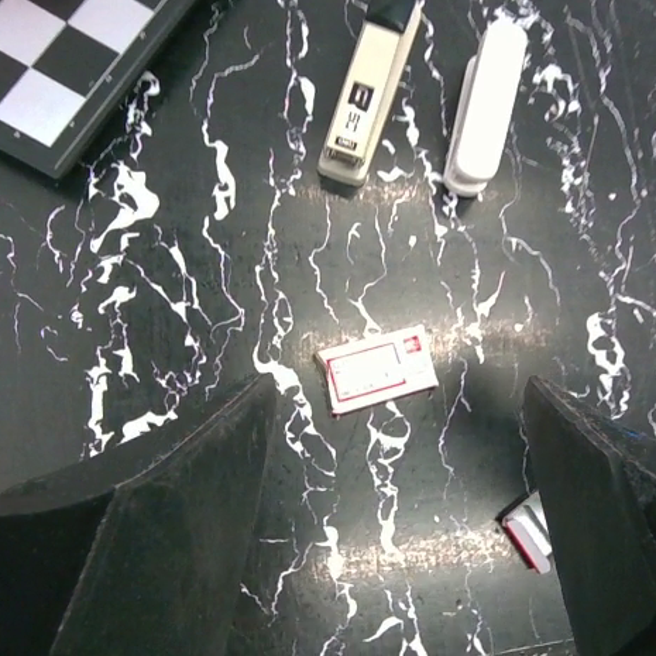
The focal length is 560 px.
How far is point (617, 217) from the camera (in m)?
0.40
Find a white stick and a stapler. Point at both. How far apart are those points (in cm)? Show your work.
White stick: at (483, 105), depth ≈ 34.4 cm
Stapler: at (370, 85), depth ≈ 33.3 cm
Gap in the image plane ≈ 7.0 cm
Depth gap = 34.4 − 33.3 = 1.1 cm
Total distance = √(gap in the image plane² + depth gap²) = √(7.0² + 1.1²) = 7.1 cm
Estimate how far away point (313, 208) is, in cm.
35.6
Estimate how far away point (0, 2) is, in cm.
32.1
